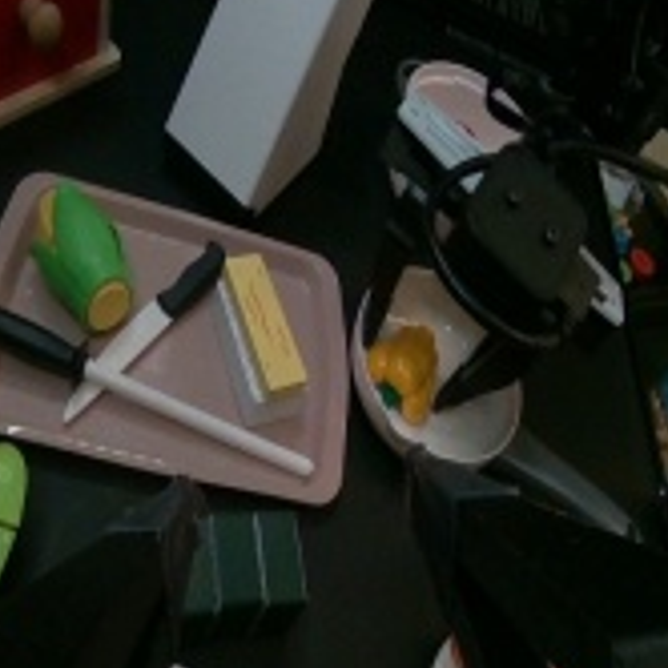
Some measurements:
Measured from the camera, pixel (203, 408) is 0.37 m away.
From pixel (203, 408) to pixel (62, 134) it is 0.19 m.
The scene depth at pixel (171, 187) is 0.45 m.
From pixel (110, 396) to pixel (336, 553) it is 0.14 m.
The range from the camera to pixel (356, 167) is 0.53 m.
Relative to the camera, pixel (336, 553) sits at a depth of 0.36 m.
